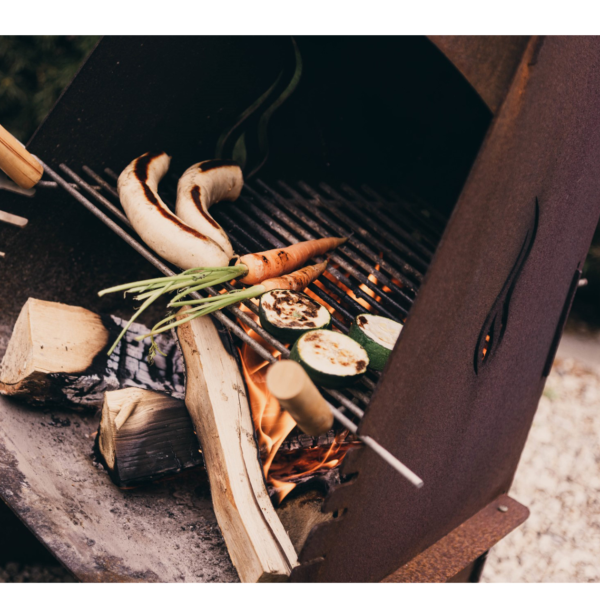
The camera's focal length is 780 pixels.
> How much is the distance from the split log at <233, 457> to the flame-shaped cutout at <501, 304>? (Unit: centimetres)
27.4
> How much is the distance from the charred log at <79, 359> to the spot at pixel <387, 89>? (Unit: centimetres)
48.9
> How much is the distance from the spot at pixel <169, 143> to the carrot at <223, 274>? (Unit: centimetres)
24.9
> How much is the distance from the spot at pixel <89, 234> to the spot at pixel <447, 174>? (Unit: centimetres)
44.7
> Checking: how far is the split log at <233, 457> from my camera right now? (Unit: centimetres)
71.6
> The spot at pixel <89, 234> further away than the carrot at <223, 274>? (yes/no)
Yes.
